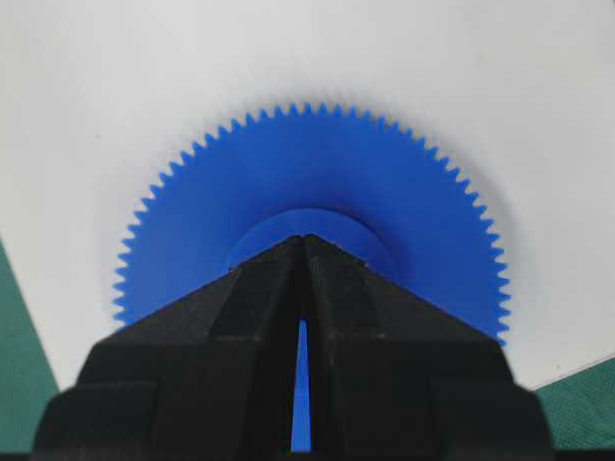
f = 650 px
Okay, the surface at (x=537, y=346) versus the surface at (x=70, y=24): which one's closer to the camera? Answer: Looking at the surface at (x=537, y=346) and the surface at (x=70, y=24), what sits nearer the lens is the surface at (x=537, y=346).
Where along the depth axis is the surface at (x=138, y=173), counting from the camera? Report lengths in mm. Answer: The range from the camera to the surface at (x=138, y=173) is 237 millimetres.
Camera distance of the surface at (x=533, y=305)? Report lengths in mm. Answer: The z-distance from the camera to the surface at (x=533, y=305) is 213 millimetres.
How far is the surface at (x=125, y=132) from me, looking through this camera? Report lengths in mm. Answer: The surface at (x=125, y=132) has a depth from the camera of 240 millimetres.
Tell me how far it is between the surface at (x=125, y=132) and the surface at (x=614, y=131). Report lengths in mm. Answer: The segment joining the surface at (x=125, y=132) and the surface at (x=614, y=131) has a length of 170 millimetres.
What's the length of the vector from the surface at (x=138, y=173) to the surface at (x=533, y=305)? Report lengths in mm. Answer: Between the surface at (x=138, y=173) and the surface at (x=533, y=305), the distance is 144 millimetres.
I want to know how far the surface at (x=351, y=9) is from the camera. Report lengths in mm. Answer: Looking through the camera, the surface at (x=351, y=9) is about 232 millimetres away.
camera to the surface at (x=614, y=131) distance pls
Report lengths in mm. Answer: The range from the camera to the surface at (x=614, y=131) is 217 millimetres.
